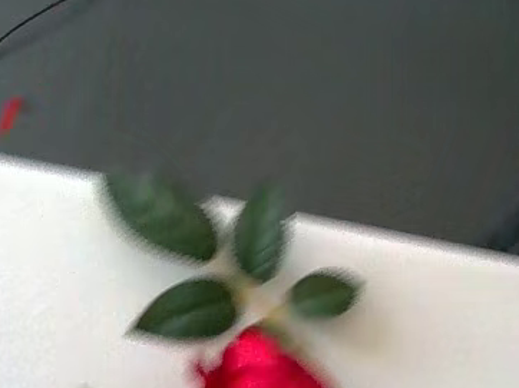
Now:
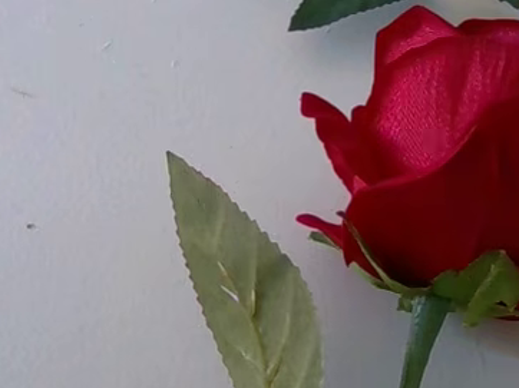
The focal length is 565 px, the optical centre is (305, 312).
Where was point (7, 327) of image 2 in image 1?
out of view
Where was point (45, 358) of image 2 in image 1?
out of view
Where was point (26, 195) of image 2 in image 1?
out of view
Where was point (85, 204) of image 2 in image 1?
out of view
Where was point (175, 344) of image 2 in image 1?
out of view
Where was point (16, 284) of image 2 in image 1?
out of view
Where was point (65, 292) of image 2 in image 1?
out of view
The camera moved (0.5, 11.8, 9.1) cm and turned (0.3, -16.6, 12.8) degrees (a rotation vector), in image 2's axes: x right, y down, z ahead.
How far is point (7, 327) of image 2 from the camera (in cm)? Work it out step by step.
Same point in image 1: out of view, so can't triangulate
Estimated depth ~ 18.5 cm
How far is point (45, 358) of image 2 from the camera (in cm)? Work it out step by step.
Same point in image 1: out of view, so can't triangulate
Estimated depth ~ 18.0 cm
